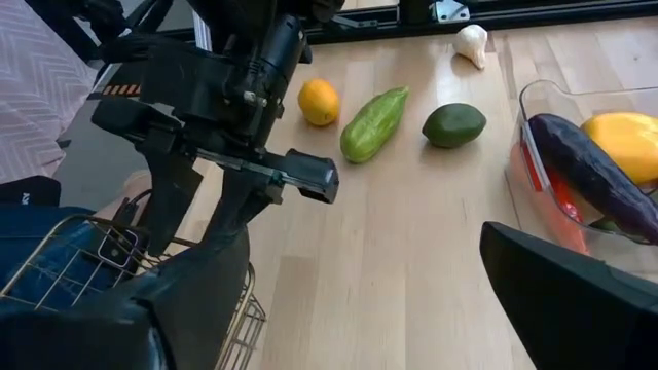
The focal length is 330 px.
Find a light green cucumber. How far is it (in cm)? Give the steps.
Position in the image: (375, 123)
Endpoints: (361, 110), (391, 136)
Size in the image = √((391 - 361)² + (136 - 110)²) = 40 px
Actual size ≈ 5.2 cm
Depth = focal length · actual size / size in the image = 330 · 5.2 / 40 = 42.9 cm
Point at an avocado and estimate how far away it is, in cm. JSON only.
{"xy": [452, 123], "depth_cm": 40.0}
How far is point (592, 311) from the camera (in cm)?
6.6
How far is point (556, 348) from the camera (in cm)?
7.6
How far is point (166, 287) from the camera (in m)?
0.066
